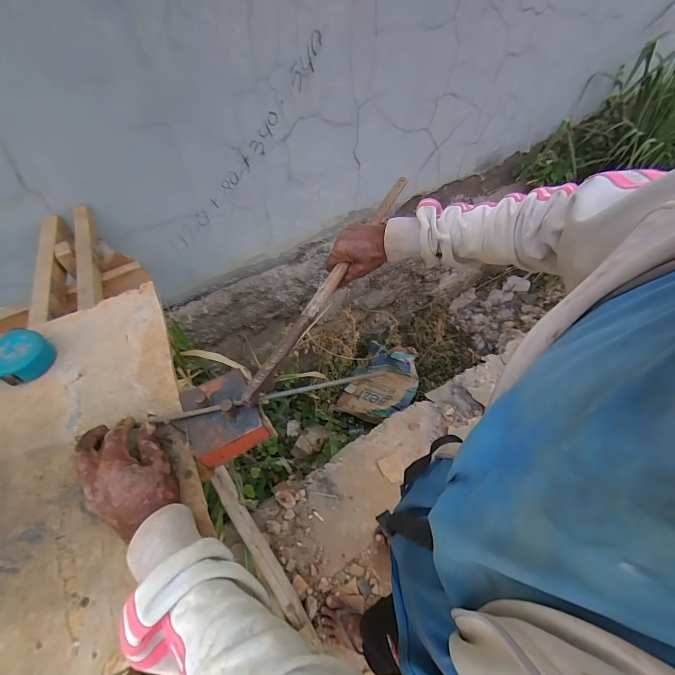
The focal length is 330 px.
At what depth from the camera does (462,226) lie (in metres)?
0.474

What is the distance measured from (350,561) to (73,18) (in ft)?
5.340

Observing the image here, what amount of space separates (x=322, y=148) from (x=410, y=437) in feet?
3.969

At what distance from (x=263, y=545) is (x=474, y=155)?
203.7 centimetres

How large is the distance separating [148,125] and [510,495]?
107.0 cm

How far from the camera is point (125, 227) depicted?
985 millimetres

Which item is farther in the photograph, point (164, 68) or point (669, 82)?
point (669, 82)

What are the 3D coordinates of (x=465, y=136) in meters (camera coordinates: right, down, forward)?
(0.621, -0.992, 1.618)

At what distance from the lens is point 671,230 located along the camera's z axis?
8.65 inches

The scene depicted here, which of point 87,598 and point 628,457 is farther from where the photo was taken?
point 87,598

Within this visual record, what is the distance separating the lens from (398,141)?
140.8 cm

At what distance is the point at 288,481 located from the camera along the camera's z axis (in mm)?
1804

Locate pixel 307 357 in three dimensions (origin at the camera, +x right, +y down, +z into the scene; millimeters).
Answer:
(-177, 108, 1841)

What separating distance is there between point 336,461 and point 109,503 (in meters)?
1.134

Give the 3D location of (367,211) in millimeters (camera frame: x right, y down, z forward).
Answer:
(139, -615, 1581)

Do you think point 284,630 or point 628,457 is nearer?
point 628,457

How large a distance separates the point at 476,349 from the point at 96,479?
2239mm

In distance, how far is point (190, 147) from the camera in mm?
908

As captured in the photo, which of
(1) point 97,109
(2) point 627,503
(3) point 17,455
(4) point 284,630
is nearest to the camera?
(2) point 627,503

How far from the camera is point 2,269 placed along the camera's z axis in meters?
0.877

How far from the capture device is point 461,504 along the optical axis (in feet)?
0.957

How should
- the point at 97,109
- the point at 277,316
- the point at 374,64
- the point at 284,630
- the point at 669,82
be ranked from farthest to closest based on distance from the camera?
the point at 669,82, the point at 277,316, the point at 374,64, the point at 97,109, the point at 284,630

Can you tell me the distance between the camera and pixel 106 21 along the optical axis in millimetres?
626
